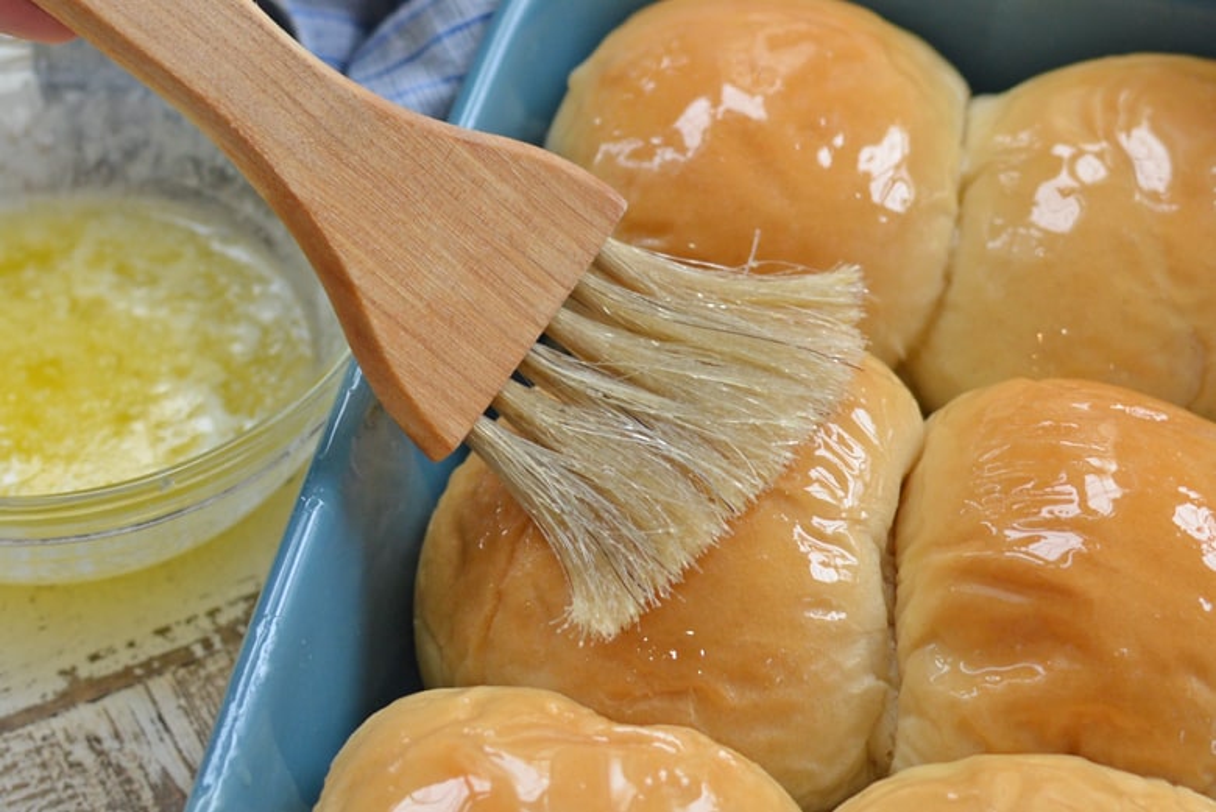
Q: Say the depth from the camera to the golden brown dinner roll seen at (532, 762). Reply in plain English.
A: Judging by eye, the golden brown dinner roll seen at (532, 762) is 27.0 cm from the camera.
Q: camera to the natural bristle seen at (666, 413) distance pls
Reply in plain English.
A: Measured from the camera, the natural bristle seen at (666, 413) is 29.7 cm away.
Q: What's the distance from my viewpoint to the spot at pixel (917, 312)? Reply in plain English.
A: The spot at pixel (917, 312) has a depth from the camera of 33.9 cm.
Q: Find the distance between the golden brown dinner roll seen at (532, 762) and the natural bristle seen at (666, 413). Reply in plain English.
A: The 3D distance between the golden brown dinner roll seen at (532, 762) and the natural bristle seen at (666, 413) comes to 5.8 cm.
